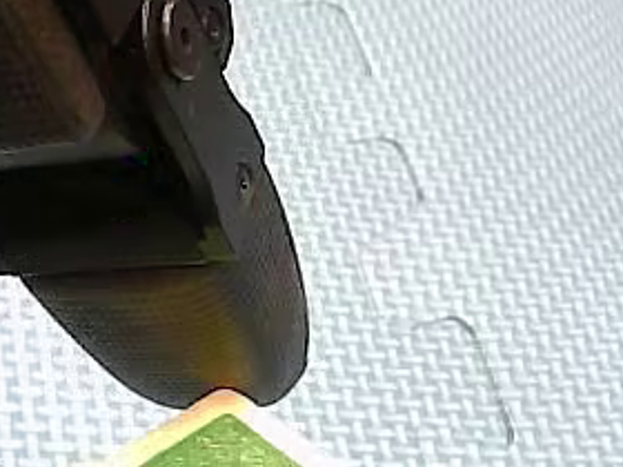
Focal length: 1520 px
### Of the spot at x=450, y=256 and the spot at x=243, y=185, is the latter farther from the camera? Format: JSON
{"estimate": false}

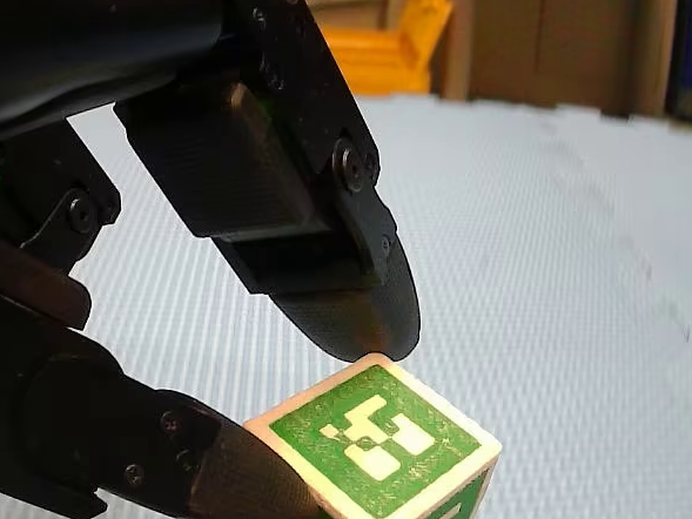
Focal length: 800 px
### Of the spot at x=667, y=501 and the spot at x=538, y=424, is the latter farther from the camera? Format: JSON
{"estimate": true}

